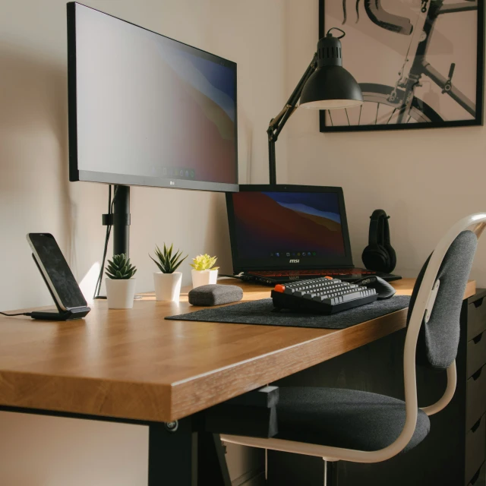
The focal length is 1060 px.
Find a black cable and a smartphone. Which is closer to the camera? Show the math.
Black cable: pixel (106, 241), depth ≈ 244.7 cm
Smartphone: pixel (56, 271), depth ≈ 208.2 cm
Comparison: 208.2 < 244.7
Answer: smartphone
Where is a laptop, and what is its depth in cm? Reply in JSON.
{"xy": [291, 235], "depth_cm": 304.2}
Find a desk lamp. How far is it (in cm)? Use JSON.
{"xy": [318, 89], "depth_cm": 271.7}
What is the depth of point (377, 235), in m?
3.143
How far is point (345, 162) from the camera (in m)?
3.395
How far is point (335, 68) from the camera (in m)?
2.733
